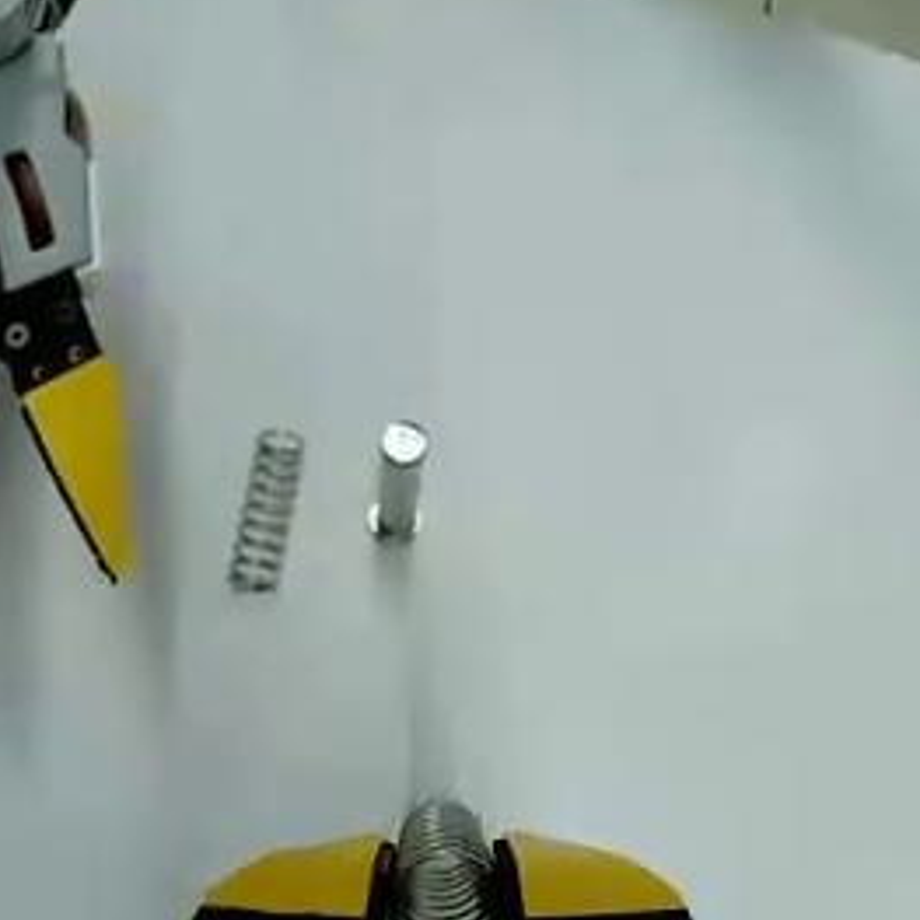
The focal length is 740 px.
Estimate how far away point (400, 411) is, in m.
0.253
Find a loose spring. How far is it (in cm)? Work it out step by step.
Pixel: (267, 512)
Edges: (251, 592), (282, 430)
Size in pixels = √((282 − 251)² + (592 − 430)²) = 165 px
True size ≈ 5.4 cm
Distance = focal length × true size / size in pixels = 740 × 5.4 / 165 = 24.2 cm
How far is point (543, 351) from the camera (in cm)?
26.7
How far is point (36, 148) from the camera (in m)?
0.135
